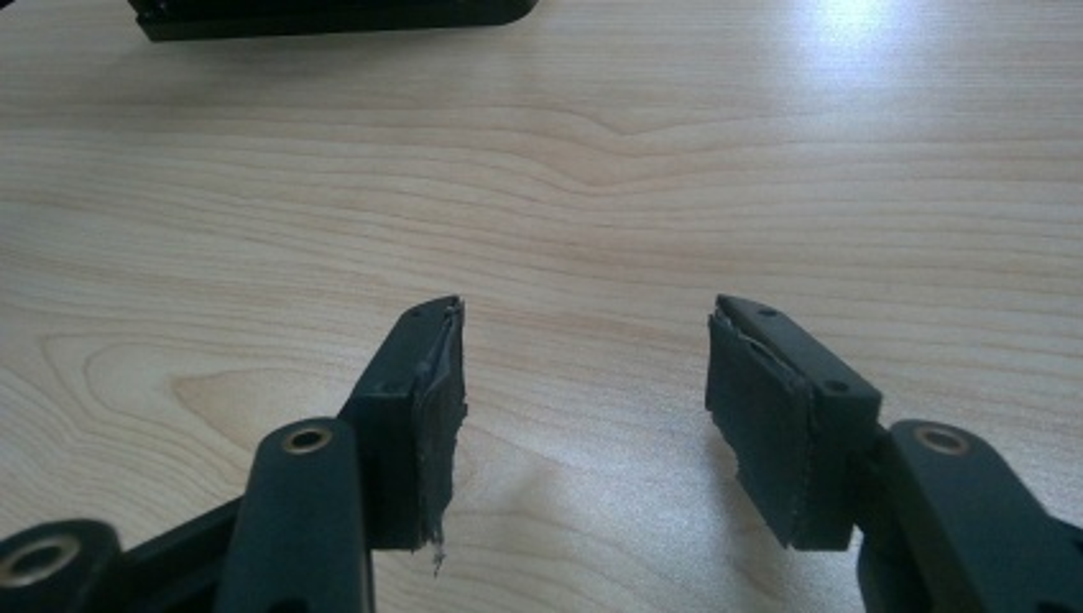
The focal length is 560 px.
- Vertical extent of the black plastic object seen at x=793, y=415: 4 centimetres
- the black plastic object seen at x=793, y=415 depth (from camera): 9 centimetres
